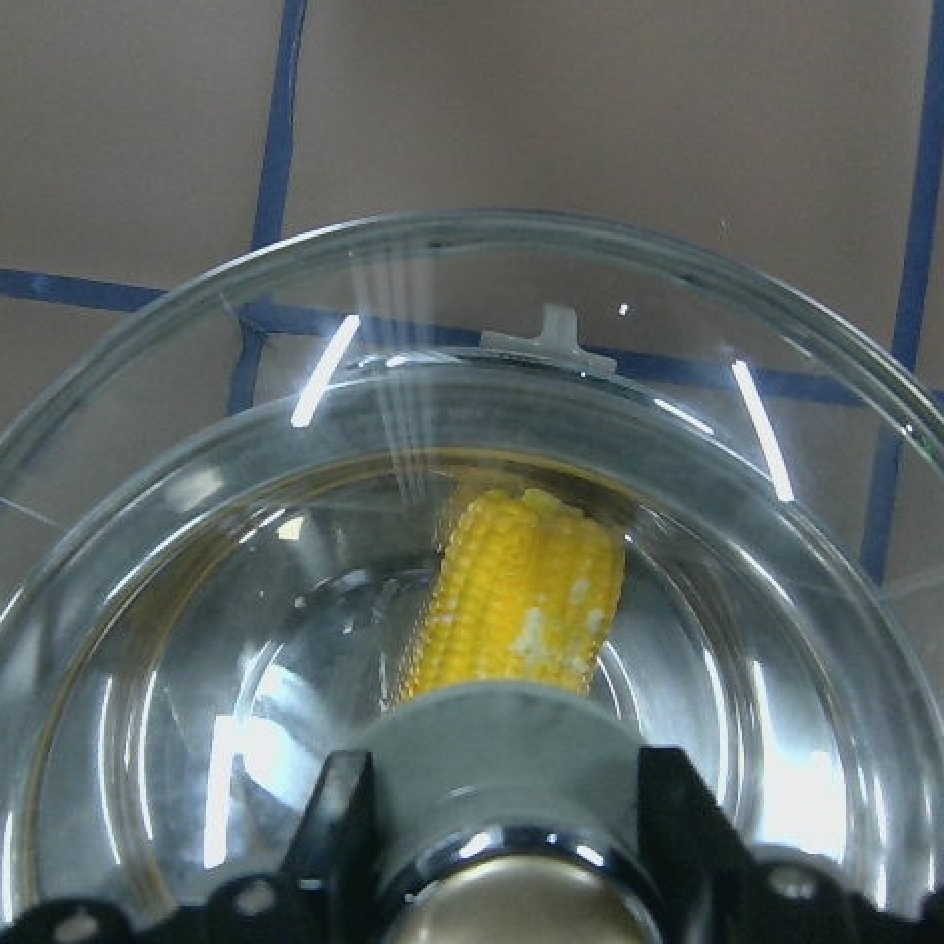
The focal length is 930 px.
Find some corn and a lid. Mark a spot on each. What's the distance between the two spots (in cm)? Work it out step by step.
Corn: at (520, 596), depth ≈ 25.2 cm
Lid: at (87, 584), depth ≈ 20.6 cm
Gap in the image plane ≈ 10.0 cm
Depth gap = 25.2 - 20.6 = 4.6 cm
Straight-line distance = √(gap in the image plane² + depth gap²) = √(10.0² + 4.6²) = 11.0 cm
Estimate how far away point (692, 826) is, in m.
0.128
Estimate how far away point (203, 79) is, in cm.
33.8
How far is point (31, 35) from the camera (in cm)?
33.5
